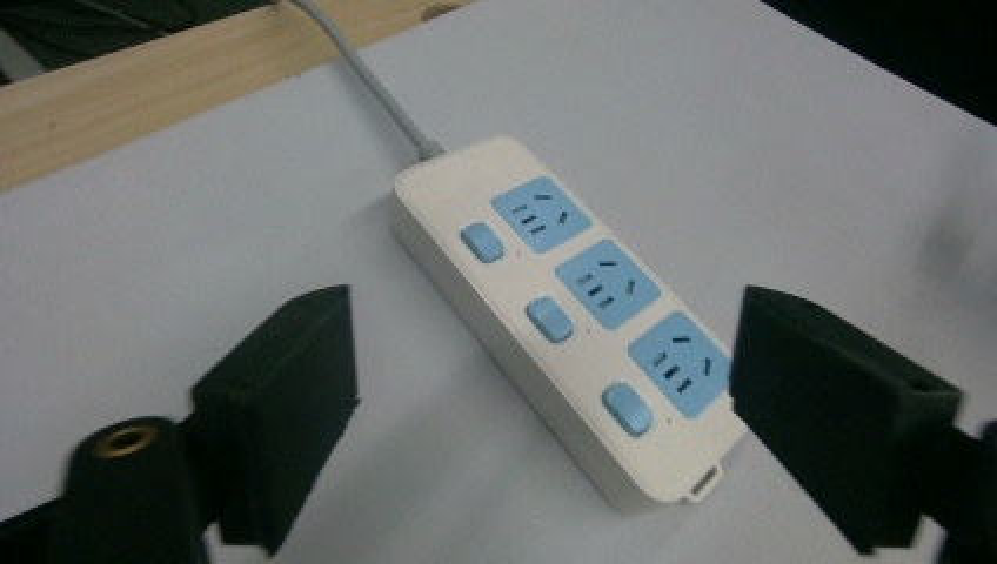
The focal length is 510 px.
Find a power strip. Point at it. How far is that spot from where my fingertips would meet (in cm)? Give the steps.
Where the fingertips would meet: pixel (544, 311), depth: about 11.2 cm
Power strip: pixel (565, 306), depth: about 19.6 cm
Ahead = object depth - fingertip depth = 19.6 - 11.2 = 8.4 cm
Right of the fingertips: about 1.6 cm
Down from the fingertips: about 0.3 cm
Straight-line distance = sqrt(ahead^2 + right^2 + down^2) = sqrt(8.4^2 + 1.6^2 + 0.3^2) = 8.6 cm
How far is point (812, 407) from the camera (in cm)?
7.6
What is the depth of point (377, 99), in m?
0.285
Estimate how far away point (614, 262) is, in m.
0.213
